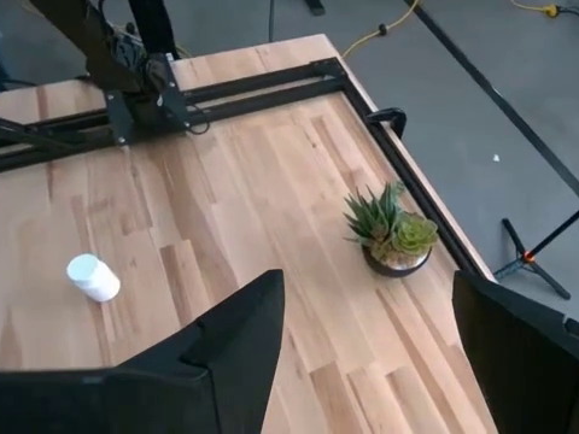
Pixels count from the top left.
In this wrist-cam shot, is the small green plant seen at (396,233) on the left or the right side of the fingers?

Right

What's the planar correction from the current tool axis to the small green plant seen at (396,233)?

6.9 cm to the right and 15.5 cm down

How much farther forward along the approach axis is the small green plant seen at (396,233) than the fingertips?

40.3 cm

